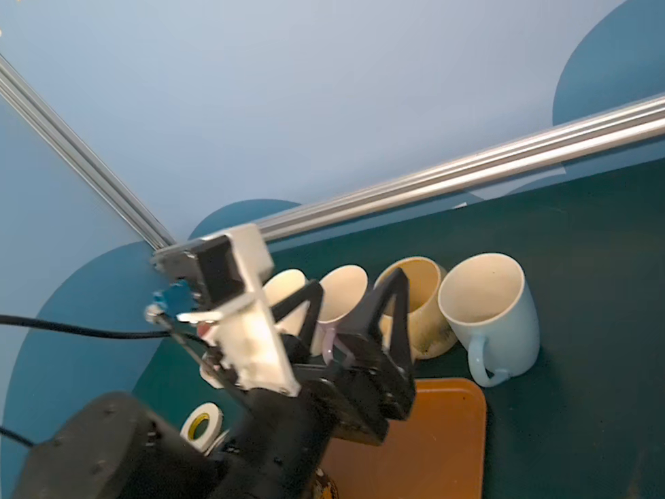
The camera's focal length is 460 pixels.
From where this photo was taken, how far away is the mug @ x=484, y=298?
47.1 centimeters
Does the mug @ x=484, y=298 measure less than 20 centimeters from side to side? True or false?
true
